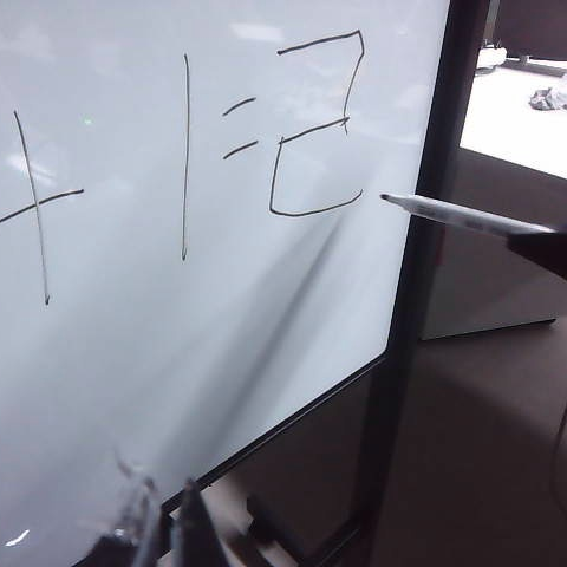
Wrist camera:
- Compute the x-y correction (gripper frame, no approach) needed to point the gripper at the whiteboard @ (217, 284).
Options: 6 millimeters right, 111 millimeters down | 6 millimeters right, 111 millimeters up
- 6 millimeters right, 111 millimeters down
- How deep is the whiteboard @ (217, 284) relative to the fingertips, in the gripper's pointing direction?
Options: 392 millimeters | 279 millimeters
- 279 millimeters
